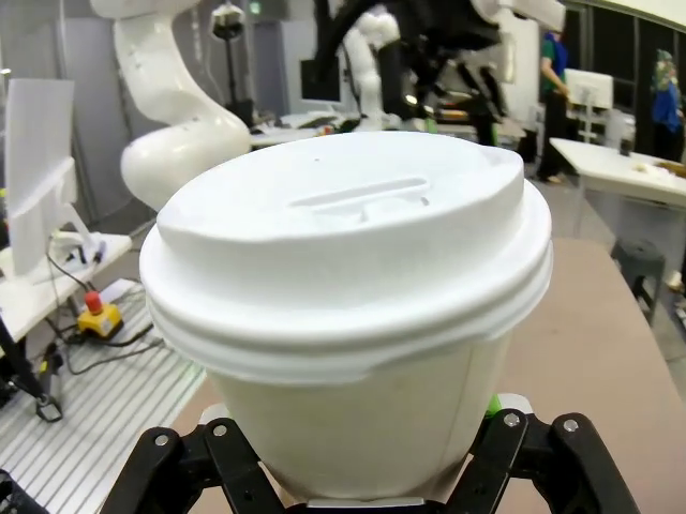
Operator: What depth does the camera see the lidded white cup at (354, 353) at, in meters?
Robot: 0.06 meters
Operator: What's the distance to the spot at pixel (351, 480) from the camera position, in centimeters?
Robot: 8 centimeters
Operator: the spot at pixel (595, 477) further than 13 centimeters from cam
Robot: no
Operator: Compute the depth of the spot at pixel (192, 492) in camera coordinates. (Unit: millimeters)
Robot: 97 millimeters
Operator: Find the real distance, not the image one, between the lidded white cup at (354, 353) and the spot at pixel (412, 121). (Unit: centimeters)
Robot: 27 centimeters
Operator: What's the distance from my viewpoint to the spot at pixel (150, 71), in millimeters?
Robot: 550 millimeters
